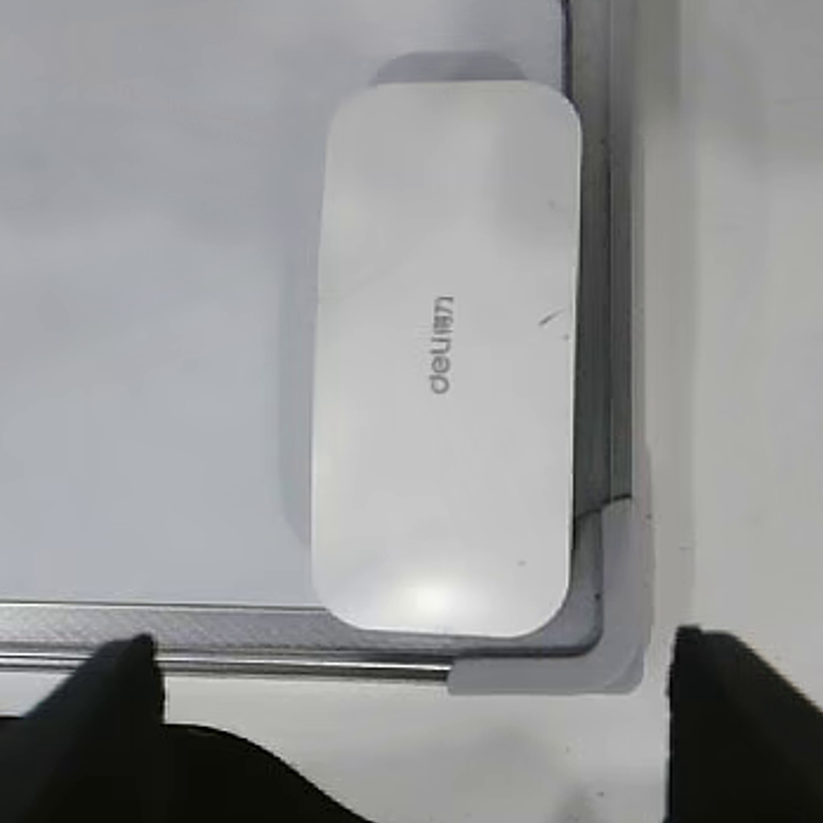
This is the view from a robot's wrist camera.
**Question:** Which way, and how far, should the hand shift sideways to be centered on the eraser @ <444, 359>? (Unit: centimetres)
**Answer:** right: 1.1

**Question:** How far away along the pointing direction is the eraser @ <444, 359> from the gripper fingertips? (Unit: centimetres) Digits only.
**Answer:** 14.8

